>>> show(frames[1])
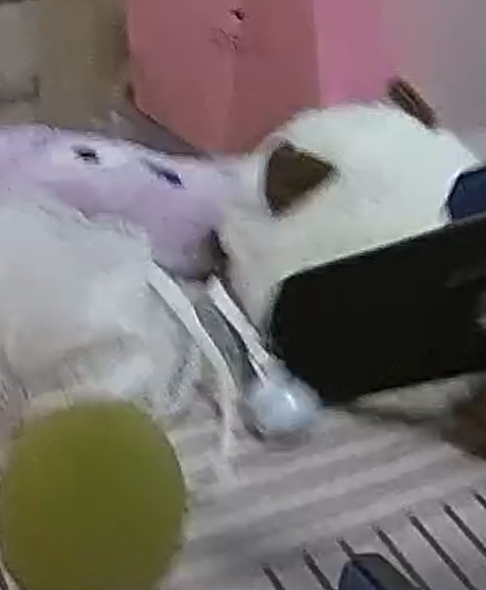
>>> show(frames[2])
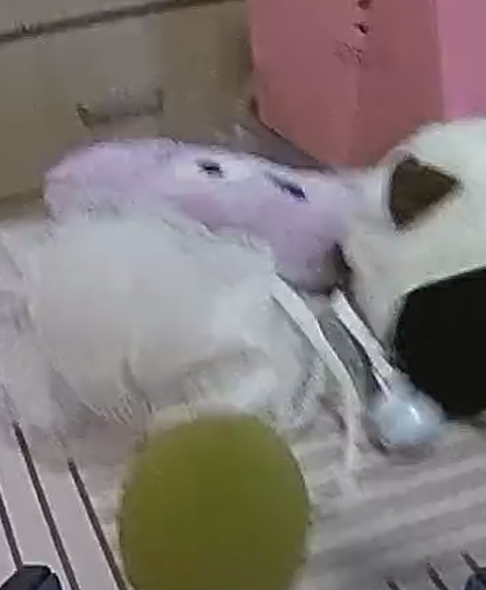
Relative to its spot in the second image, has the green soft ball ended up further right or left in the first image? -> Left
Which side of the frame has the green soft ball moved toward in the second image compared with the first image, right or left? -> Right
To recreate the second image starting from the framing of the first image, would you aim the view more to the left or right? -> Left
